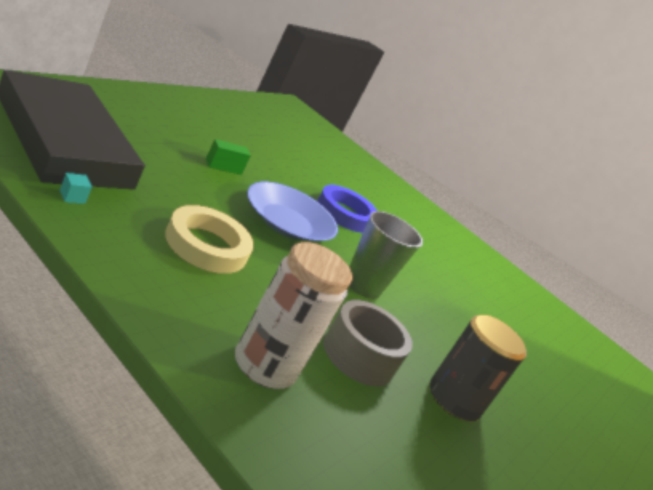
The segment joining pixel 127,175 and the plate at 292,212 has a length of 0.283 metres.
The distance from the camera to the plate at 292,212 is 1.099 metres.
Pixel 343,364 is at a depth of 0.820 metres.
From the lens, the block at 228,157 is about 1.102 metres away.
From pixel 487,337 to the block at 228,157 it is 0.512 metres.
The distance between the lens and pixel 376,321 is 0.884 metres.
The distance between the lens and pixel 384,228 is 1.011 metres.
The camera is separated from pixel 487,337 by 0.814 metres.
